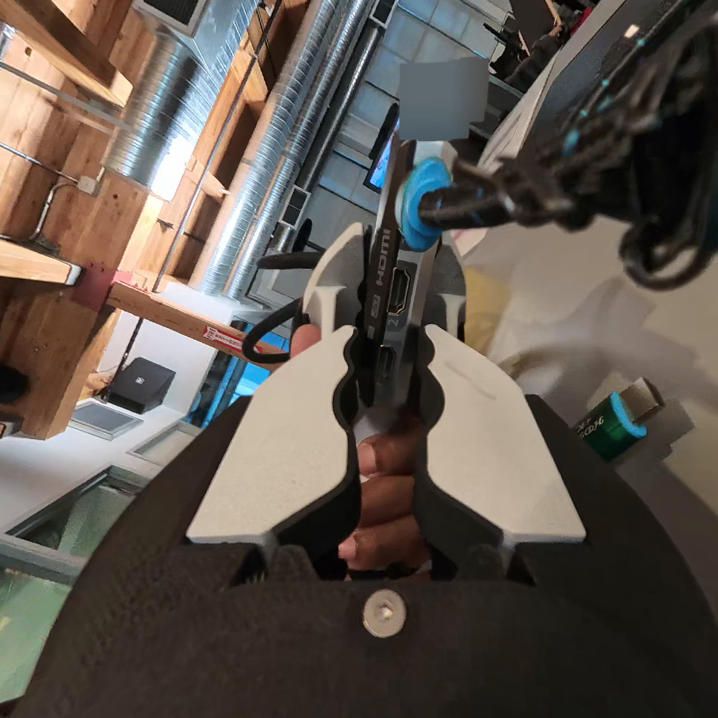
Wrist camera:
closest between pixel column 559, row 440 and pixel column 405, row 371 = pixel column 559, row 440
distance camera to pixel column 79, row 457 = 3056 mm
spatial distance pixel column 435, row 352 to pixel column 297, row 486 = 57 mm
